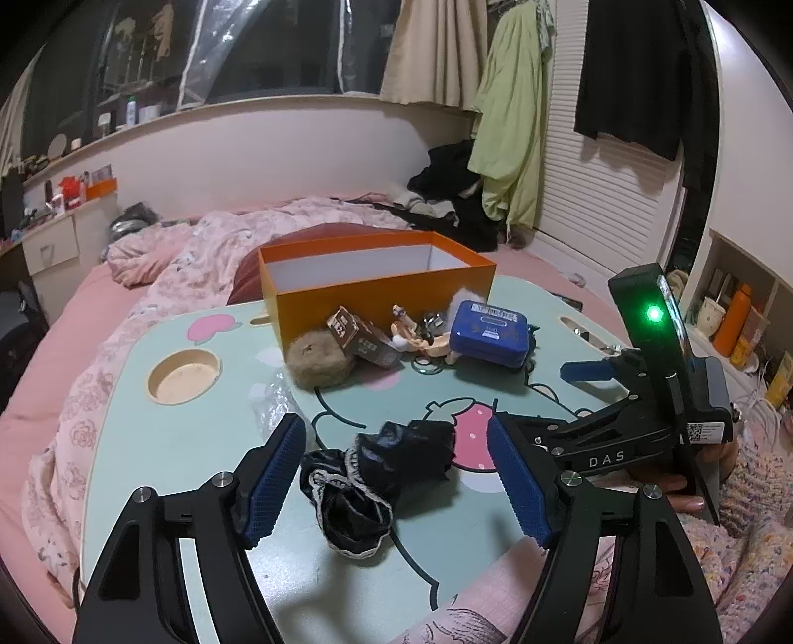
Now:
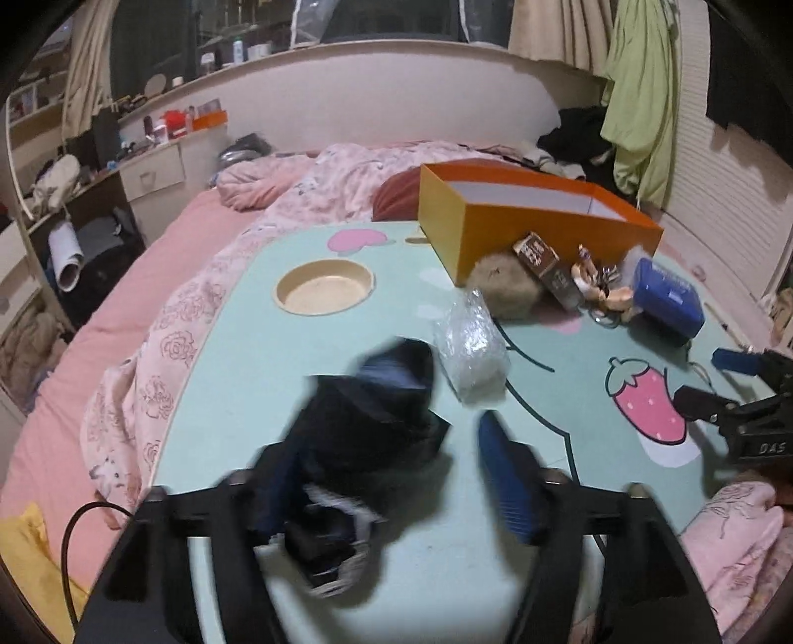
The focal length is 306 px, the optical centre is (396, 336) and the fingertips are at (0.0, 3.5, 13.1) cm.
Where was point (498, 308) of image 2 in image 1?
[314, 380]
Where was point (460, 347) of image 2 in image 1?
[267, 424]
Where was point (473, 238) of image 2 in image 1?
[289, 321]
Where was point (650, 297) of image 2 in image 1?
[463, 341]
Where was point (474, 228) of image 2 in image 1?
[287, 313]
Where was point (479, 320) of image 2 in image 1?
[279, 400]
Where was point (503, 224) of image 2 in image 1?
[316, 304]
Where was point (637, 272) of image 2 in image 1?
[455, 317]
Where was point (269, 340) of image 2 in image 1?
[145, 428]
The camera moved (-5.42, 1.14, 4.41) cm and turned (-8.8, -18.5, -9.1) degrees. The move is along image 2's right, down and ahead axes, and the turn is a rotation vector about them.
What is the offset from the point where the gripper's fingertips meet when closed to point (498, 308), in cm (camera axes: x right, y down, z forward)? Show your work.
Match in image 1: (314, 380)
Lens distortion: too large to triangulate
Estimated depth ≈ 18.4 cm
Right of the camera ≈ 6.4 cm
Down from the camera ≈ -1.7 cm
Offset = (right, down, depth) − fingertips = (6.4, -1.7, 18.4) − (0.0, 3.5, 13.1) = (6.4, -5.2, 5.3) cm
Between the fingers? no
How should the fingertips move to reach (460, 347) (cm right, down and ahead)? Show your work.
Match in image 1: (267, 424)
Lens distortion: too large to triangulate
Estimated depth ≈ 13.9 cm
Right of the camera = (x − centre x) × depth ÷ focal length = (460 − 396) × 13.9 ÷ 306 = 2.9 cm
Down from the camera = (y − centre y) × depth ÷ focal length = (347 − 336) × 13.9 ÷ 306 = 0.5 cm
Offset = (right, down, depth) − fingertips = (2.9, 0.5, 13.9) − (0.0, 3.5, 13.1) = (2.9, -3.0, 0.8) cm
Between the fingers? no
